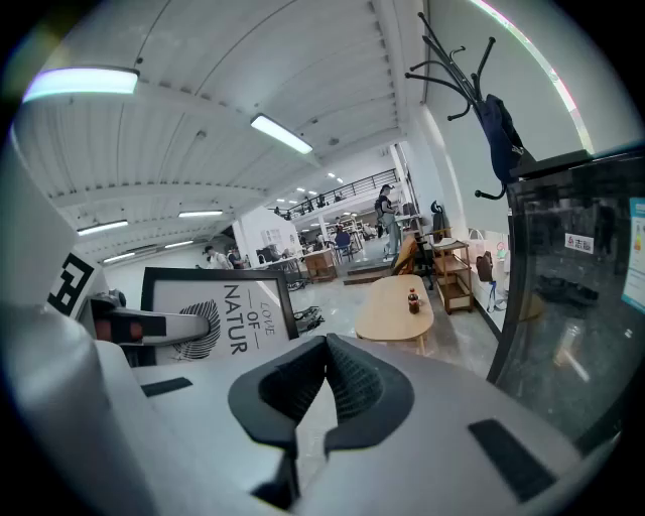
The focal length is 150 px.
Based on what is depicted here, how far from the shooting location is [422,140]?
5.514 ft

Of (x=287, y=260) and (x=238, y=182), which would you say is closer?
(x=238, y=182)

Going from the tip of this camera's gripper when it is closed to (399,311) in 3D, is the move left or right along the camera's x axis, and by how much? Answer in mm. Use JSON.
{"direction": "right", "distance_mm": 499}

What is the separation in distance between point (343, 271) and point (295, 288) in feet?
4.26

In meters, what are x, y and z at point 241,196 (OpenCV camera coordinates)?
(-2.463, -1.867, 3.948)

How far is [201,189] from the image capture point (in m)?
2.69

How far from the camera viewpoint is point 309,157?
2917 mm

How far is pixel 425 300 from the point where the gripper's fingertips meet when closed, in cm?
112.4

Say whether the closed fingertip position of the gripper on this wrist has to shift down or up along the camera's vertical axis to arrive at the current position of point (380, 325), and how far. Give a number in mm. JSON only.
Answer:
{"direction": "down", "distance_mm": 349}

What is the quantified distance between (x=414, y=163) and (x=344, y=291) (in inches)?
123.08

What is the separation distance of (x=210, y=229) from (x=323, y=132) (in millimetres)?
5131

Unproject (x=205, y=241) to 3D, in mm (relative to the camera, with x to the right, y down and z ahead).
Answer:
(-4733, -726, 5073)

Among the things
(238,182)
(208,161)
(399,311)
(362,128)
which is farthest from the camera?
(238,182)

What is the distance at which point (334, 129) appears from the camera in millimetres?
2298

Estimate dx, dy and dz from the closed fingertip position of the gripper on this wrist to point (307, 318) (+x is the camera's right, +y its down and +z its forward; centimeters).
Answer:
(-22.6, 72.2, 181.2)

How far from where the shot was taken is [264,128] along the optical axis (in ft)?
4.87

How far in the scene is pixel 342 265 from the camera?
3.99 meters

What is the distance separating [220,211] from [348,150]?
373.6 centimetres

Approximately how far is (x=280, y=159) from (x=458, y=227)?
345.1 centimetres

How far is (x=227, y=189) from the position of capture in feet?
10.35

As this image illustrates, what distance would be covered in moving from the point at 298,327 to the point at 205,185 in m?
3.48

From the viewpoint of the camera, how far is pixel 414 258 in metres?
1.67

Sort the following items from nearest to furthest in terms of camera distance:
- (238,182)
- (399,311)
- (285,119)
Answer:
1. (399,311)
2. (285,119)
3. (238,182)

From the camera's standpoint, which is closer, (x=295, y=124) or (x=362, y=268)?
(x=295, y=124)

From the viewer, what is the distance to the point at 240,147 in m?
2.07

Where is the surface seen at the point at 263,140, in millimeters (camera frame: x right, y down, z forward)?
(-1062, -2042, 2118)
